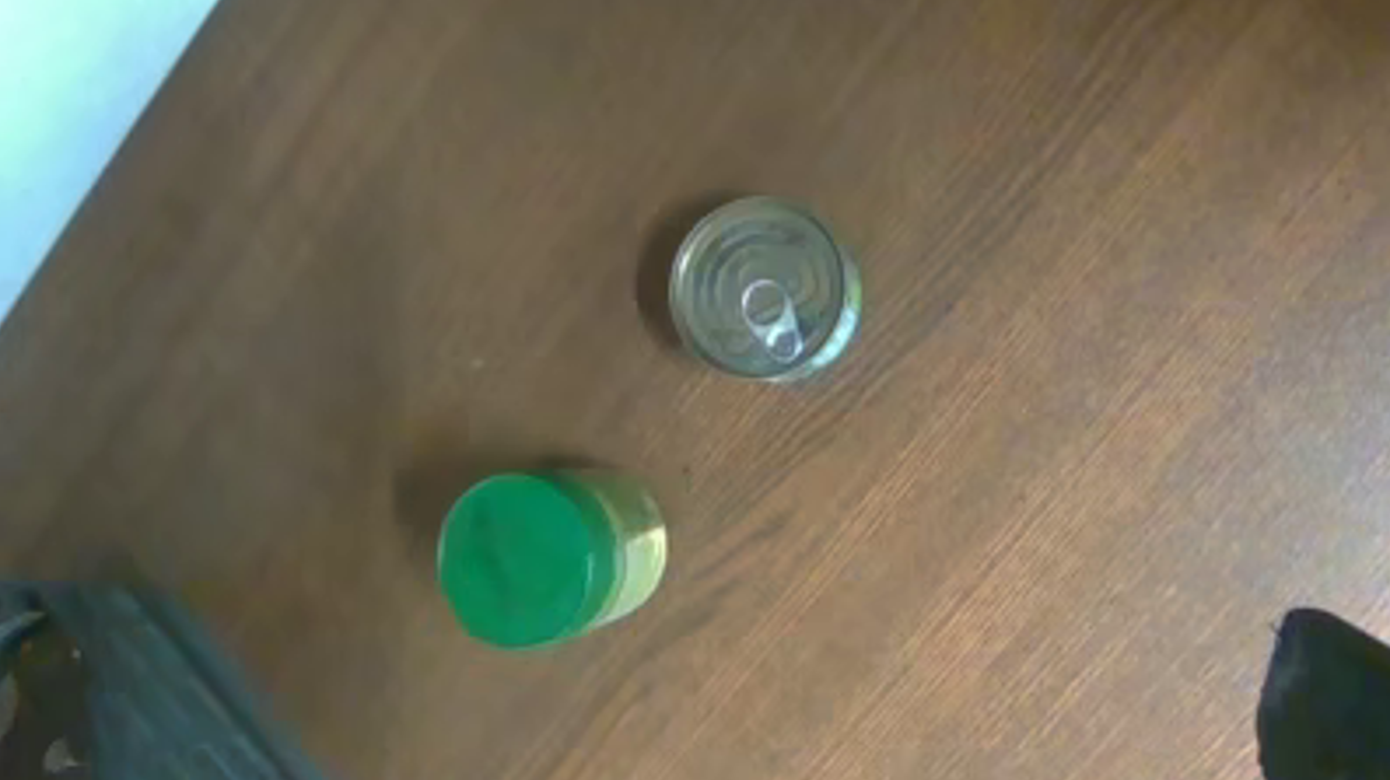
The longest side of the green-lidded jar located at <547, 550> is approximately 9.3 centimeters.
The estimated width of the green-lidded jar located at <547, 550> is 6.3 centimeters.
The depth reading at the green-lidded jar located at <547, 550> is 42.3 centimeters.
